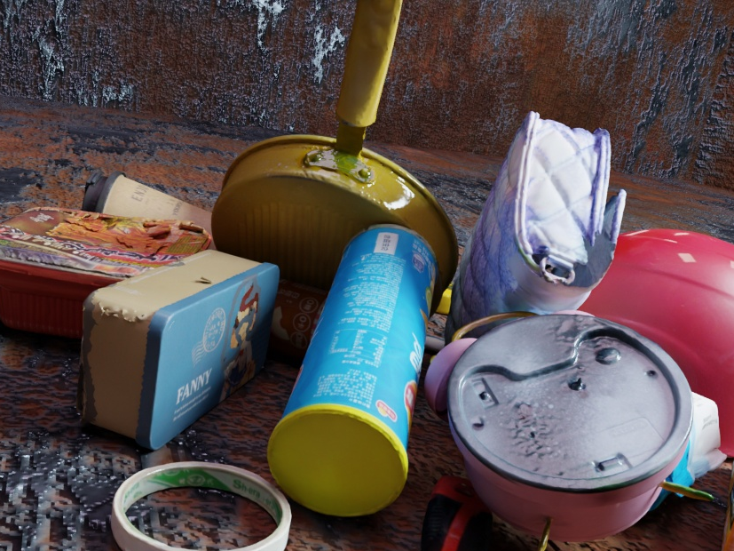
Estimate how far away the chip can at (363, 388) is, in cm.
49.0
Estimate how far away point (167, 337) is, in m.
0.488
